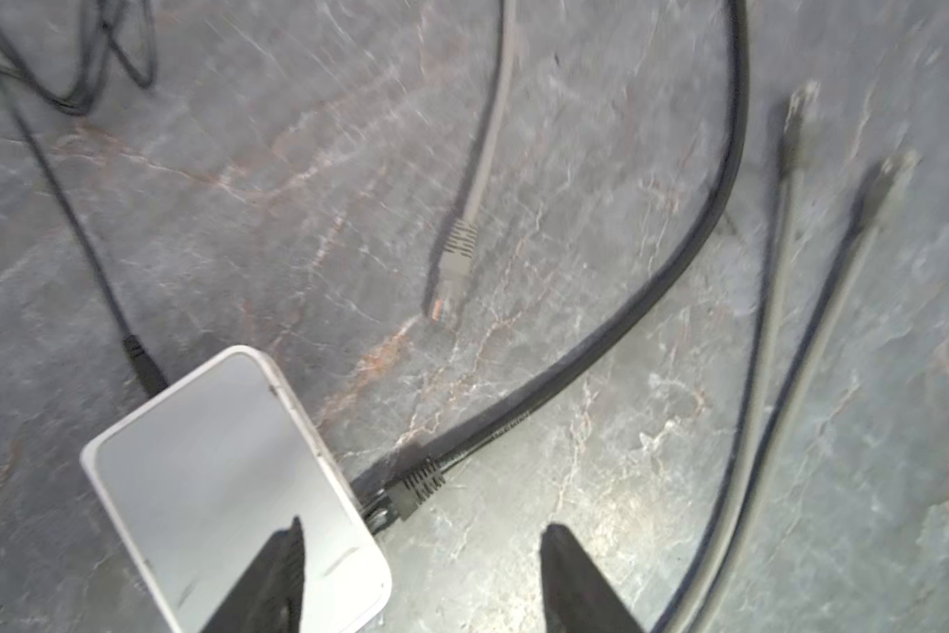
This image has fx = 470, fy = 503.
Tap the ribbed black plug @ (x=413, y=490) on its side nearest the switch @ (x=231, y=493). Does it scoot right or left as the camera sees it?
right
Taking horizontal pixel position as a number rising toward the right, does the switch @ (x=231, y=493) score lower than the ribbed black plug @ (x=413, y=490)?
yes
